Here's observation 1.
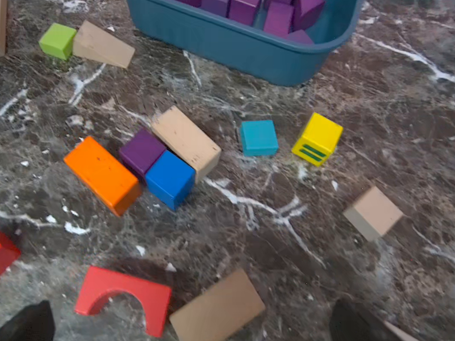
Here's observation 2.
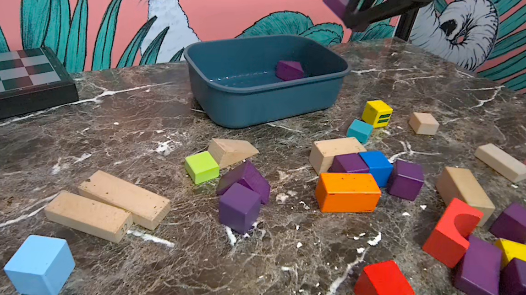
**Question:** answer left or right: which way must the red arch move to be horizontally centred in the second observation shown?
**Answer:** left

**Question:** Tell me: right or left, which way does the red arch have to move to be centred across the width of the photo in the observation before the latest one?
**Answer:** right

